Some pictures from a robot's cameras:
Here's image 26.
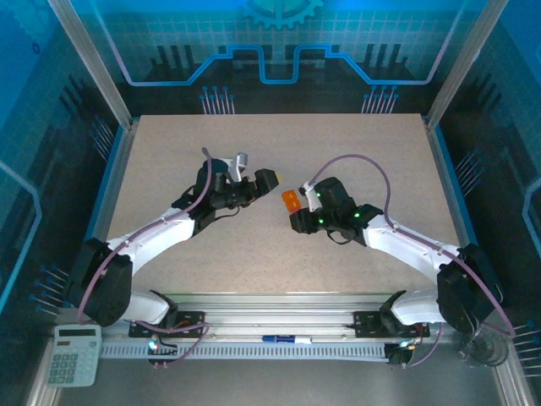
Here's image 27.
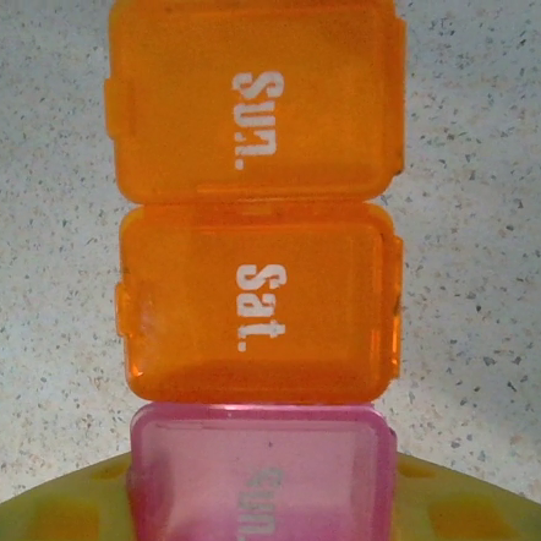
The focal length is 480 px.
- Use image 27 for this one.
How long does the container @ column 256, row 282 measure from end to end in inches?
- 1.6in.
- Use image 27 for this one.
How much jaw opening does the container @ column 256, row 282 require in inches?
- 1.1in.
